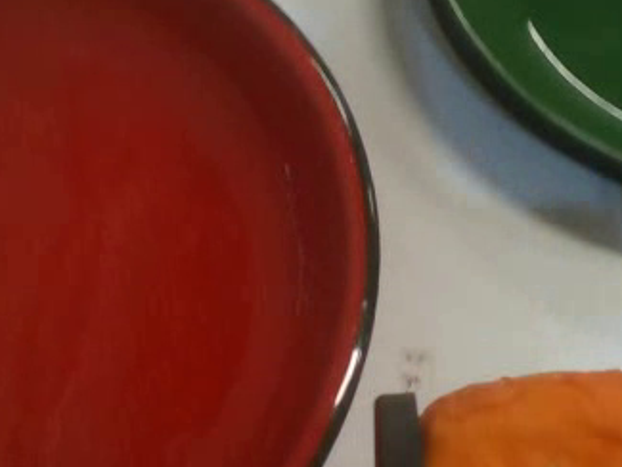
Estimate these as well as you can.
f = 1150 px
the depth at pixel (527, 224)?
Answer:
Roughly 352 mm.
Estimate the distance that separates pixel (79, 395) and pixel (546, 35).
Answer:
Roughly 186 mm.
What is the direct line distance between pixel (155, 2) and pixel (456, 56)?
Answer:
Roughly 98 mm.
Is the camera more than 200 mm away from pixel (79, 395)? Yes or no?
Answer:
Yes.
Depth of pixel (546, 35) from the viewer?
Answer:
Roughly 377 mm.
Is it more than 70 mm from the camera to pixel (404, 433)? Yes or no?
Answer:
Yes.
Quick sanity check: pixel (456, 56) more than 200 mm out from the camera? Yes or no?
Answer:
Yes.
